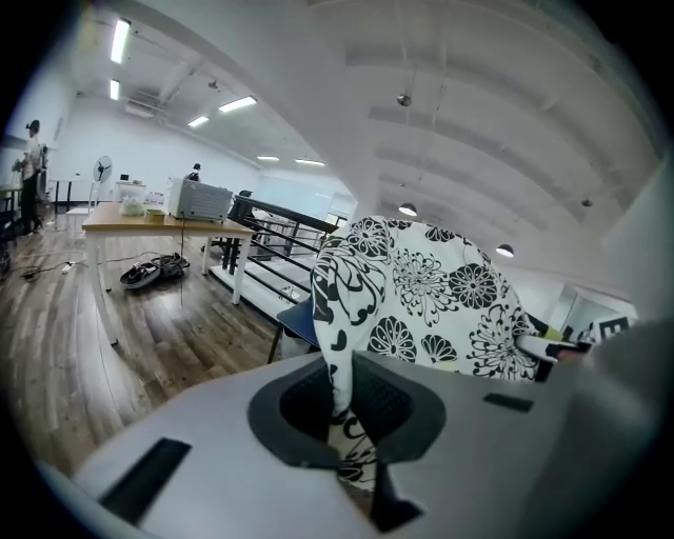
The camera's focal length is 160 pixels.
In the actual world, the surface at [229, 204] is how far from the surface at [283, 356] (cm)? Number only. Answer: 132.0
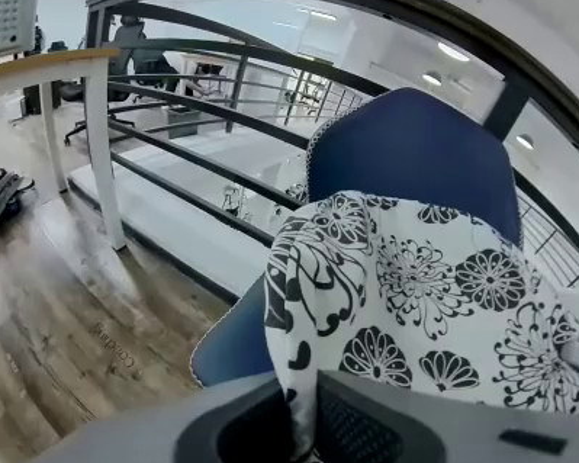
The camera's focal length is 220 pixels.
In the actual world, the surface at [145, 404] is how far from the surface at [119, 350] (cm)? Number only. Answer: 26.3
